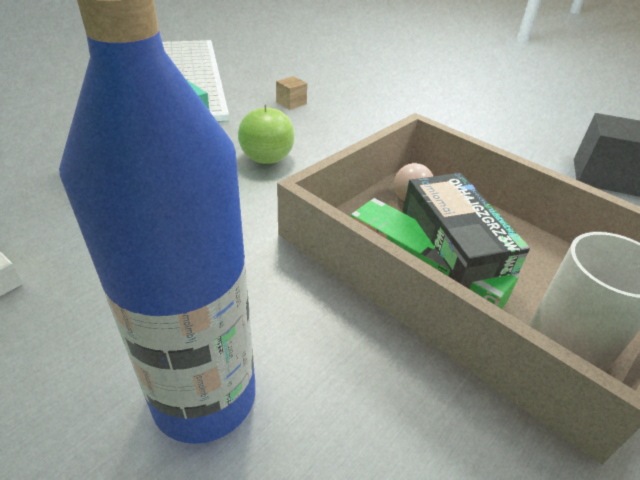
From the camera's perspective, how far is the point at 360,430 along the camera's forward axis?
0.378 metres

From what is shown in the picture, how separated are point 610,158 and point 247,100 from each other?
57.8 centimetres

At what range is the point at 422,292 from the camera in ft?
1.385

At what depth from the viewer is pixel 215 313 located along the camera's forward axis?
0.279m

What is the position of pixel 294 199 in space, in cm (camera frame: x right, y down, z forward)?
(-2.7, -4.3, 49.9)

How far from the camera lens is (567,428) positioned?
374 millimetres

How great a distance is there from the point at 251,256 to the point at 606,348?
354mm

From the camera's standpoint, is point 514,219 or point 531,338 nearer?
point 531,338

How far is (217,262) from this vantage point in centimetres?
25.7

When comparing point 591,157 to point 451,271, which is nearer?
point 451,271

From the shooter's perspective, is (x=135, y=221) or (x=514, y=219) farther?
(x=514, y=219)

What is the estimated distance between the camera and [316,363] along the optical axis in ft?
1.392

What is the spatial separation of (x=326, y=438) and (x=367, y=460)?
0.117 feet

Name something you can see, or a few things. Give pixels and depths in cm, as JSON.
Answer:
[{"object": "bottle", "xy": [162, 224], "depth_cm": 22.1}]

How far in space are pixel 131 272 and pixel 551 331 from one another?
1.169ft

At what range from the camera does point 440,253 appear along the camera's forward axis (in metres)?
0.475

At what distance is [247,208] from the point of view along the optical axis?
0.593m

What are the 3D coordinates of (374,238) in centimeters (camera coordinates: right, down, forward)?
(5.2, -0.1, 44.4)
